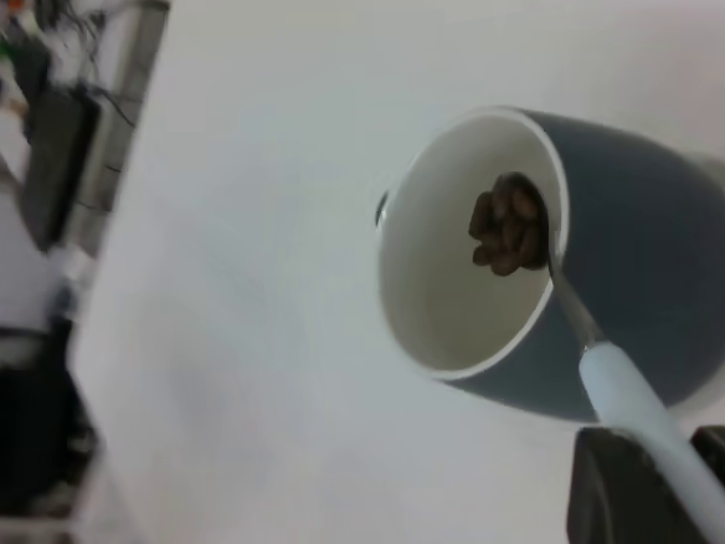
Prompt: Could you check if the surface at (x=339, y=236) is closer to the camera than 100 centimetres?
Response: Yes.

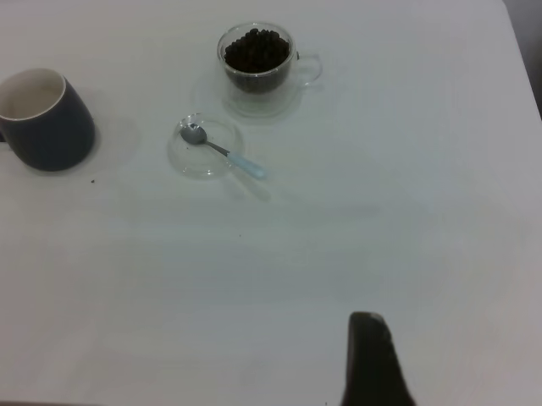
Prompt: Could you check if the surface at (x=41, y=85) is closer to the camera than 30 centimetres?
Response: No.

